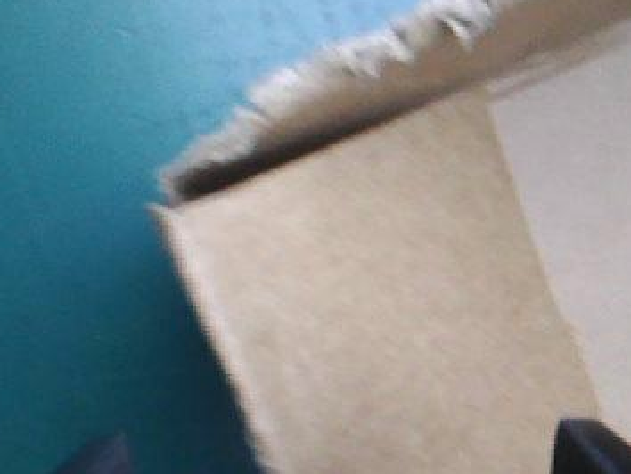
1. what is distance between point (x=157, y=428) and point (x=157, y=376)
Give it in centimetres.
1.4 cm
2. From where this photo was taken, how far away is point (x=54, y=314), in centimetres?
23.3 cm
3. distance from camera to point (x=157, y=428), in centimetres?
23.8 cm
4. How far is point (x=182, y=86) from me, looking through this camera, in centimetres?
23.1 cm
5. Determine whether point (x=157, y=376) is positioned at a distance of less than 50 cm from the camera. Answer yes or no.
yes
